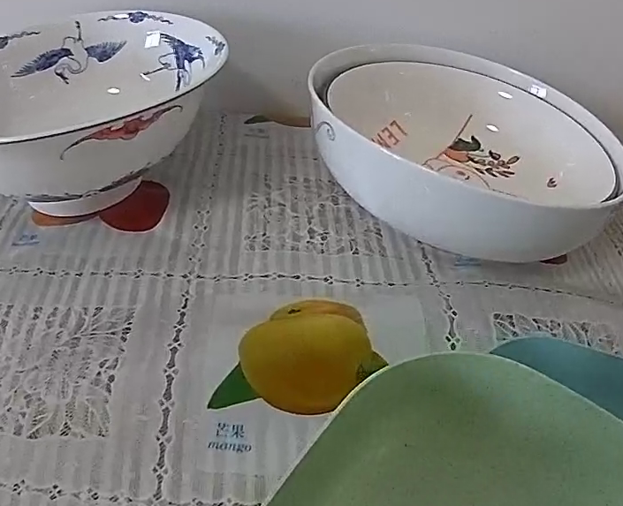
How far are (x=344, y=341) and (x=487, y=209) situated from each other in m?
0.087

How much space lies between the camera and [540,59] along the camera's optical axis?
0.398 m

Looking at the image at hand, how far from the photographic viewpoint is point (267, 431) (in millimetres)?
203

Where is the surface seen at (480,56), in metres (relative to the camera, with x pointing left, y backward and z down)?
(-0.131, -0.397, -0.160)

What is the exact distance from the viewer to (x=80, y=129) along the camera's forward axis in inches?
8.52

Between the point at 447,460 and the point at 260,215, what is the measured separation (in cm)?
18.6

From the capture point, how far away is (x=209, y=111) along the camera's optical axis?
0.399 metres

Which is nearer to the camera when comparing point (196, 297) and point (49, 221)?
point (196, 297)

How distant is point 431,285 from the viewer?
272mm

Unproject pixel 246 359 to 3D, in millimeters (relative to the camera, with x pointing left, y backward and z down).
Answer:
(27, -224, 45)

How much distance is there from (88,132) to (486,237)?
187 millimetres

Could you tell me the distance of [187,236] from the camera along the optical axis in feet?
0.943

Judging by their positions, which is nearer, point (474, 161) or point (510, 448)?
point (510, 448)

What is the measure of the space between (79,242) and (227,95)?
18.0 cm

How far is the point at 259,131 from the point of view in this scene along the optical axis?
0.383m

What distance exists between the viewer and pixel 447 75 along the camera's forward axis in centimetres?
37.0

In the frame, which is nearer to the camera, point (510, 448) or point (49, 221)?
point (510, 448)
